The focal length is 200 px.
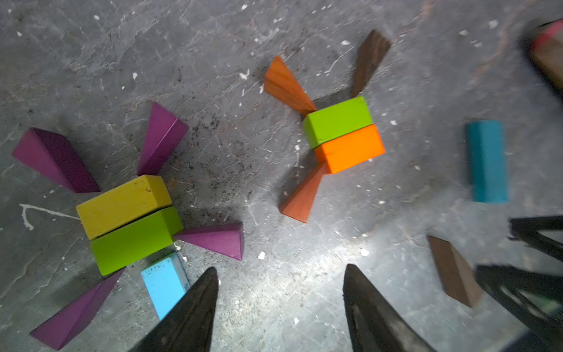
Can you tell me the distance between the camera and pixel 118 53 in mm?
203

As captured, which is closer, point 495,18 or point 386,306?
point 386,306

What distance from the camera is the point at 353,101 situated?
19.4 cm

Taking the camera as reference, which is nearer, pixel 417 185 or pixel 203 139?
pixel 203 139

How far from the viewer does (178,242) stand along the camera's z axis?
7.69 inches

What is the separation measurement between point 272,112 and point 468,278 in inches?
9.83

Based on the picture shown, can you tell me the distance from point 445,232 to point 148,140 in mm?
322

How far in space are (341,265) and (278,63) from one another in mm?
204

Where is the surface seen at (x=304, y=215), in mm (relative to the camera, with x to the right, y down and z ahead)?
(22, 40, 181)

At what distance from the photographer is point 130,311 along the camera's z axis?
0.19 meters

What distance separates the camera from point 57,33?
198mm

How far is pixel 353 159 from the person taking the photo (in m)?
0.19

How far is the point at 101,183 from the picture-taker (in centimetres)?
19.2

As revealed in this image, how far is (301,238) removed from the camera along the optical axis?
0.21 meters

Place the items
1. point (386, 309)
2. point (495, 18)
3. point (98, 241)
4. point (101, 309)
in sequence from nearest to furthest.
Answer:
point (386, 309) → point (98, 241) → point (101, 309) → point (495, 18)

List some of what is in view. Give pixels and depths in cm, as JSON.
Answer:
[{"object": "green brick", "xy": [338, 120], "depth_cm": 19.1}, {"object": "orange brick", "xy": [351, 147], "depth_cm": 19.0}, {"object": "yellow brick", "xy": [123, 205], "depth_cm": 16.6}, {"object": "dark wedge", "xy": [370, 58], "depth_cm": 20.2}, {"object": "light-blue bar", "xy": [164, 283], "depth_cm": 17.8}]

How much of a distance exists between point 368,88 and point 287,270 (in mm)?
210

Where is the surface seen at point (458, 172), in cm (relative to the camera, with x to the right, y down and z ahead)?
(21.1, 0.4, 23.2)
